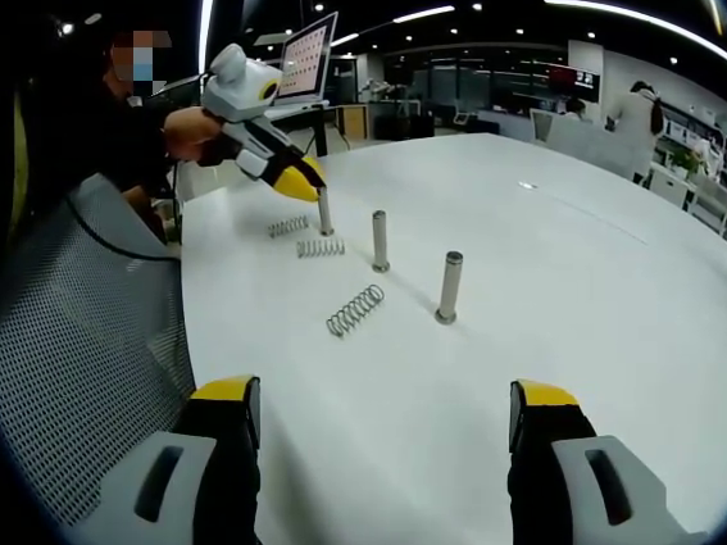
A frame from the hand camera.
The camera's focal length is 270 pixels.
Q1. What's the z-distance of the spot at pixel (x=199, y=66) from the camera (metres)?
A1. 3.60

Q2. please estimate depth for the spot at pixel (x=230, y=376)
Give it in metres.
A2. 0.17

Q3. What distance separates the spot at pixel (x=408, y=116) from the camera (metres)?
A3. 4.43

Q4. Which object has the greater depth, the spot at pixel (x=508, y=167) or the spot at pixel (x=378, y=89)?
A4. spot at pixel (x=378, y=89)

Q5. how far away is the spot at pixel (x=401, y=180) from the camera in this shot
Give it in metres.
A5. 0.48

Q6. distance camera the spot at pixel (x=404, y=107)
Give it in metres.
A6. 4.35

